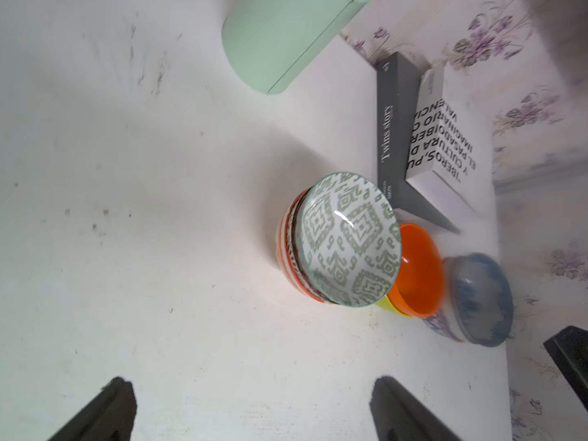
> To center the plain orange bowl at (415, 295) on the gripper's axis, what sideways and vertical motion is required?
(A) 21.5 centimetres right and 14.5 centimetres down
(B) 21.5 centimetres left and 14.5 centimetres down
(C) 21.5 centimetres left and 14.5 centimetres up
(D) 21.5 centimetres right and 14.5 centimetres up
(A) 21.5 centimetres right and 14.5 centimetres down
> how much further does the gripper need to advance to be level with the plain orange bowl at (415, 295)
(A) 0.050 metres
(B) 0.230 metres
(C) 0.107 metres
(B) 0.230 metres
